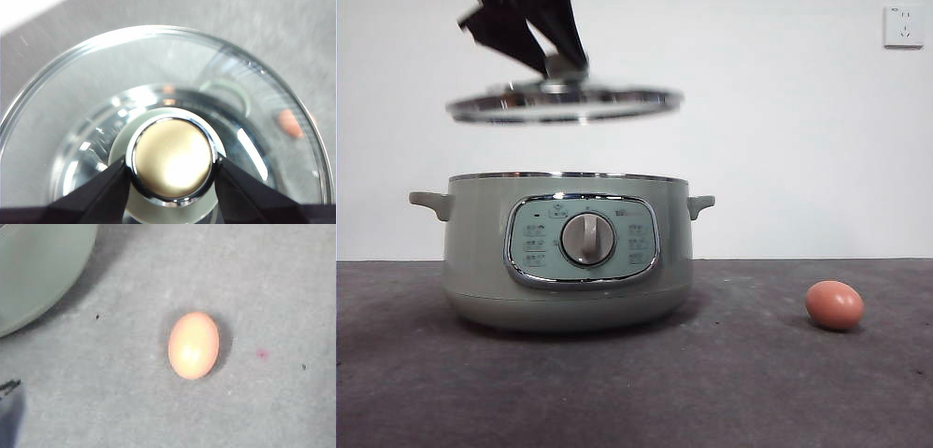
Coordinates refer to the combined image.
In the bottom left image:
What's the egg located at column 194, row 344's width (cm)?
4.4
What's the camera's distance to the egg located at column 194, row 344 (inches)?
15.2
